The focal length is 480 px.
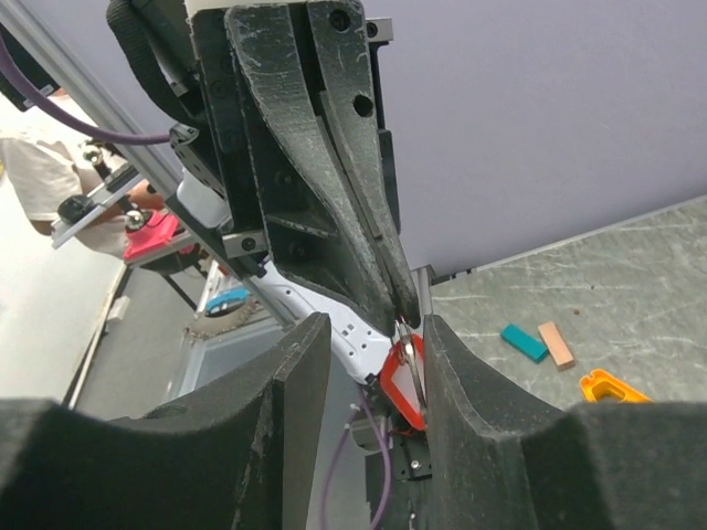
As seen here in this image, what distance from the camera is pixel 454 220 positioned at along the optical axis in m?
0.83

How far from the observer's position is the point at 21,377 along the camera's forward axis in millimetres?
2423

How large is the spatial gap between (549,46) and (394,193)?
55.0cm

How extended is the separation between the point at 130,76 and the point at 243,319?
54.6cm

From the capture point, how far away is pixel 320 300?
585mm

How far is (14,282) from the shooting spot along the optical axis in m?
2.56

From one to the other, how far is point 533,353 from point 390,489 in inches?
10.94

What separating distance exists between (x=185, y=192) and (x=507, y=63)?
45.8 centimetres

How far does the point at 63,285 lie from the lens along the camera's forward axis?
9.197 feet

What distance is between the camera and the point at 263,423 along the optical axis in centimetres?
7.6

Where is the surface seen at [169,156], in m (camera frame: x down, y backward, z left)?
(-0.159, -0.723, 0.268)

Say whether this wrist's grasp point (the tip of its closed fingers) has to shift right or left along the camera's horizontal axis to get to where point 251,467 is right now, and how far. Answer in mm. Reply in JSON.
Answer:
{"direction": "left", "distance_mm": 21}

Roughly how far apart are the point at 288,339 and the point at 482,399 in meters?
0.06

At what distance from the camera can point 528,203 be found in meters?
0.80

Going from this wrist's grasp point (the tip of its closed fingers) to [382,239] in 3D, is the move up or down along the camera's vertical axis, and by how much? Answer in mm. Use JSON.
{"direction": "up", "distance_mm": 26}

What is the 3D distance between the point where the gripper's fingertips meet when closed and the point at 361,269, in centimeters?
1.7

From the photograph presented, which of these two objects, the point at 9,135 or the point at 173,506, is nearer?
the point at 173,506

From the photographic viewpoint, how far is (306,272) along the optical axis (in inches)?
7.62

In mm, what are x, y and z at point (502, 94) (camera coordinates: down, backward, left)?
(-246, -673, -215)

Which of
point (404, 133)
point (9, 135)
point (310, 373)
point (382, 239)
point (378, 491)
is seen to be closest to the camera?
point (310, 373)

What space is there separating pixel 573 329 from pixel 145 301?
270.7cm

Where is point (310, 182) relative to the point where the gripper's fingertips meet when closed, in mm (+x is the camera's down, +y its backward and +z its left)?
(-45, -11, 21)

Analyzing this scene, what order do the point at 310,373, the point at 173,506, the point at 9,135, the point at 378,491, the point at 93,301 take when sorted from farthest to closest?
the point at 93,301, the point at 9,135, the point at 378,491, the point at 310,373, the point at 173,506

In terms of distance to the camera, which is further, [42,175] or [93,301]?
[93,301]

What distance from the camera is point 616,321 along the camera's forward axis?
26.26 inches

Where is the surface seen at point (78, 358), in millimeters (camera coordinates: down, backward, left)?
(509, -2732, 1492)
